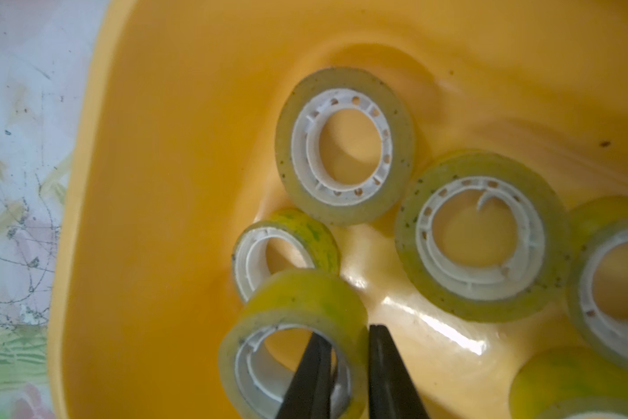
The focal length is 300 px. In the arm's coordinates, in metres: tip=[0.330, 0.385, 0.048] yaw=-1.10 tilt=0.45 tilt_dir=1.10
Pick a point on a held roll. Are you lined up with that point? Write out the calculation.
Held roll: pixel (293, 304)
Spot straight below the gripper: (348, 345)
Error right in the picture ≈ -0.011 m
Error up in the picture ≈ 0.019 m
Picture right, in the arm's axes = (cos(yaw), sin(yaw)) = (cos(-1.10), sin(-1.10)) = (0.454, -0.891)
Picture up, in the arm's axes = (-sin(yaw), cos(yaw)) = (0.891, 0.454)
Move = error right * picture right + error up * picture up = -0.011 * (0.454, -0.891) + 0.019 * (0.891, 0.454) = (0.012, 0.018) m
New position = tip + move = (0.330, 0.385) + (0.012, 0.018) = (0.342, 0.403) m
Distance to move = sqrt(0.012^2 + 0.018^2) = 0.022 m
Lined up (within 0.02 m)? 0.022 >= 0.02, so no
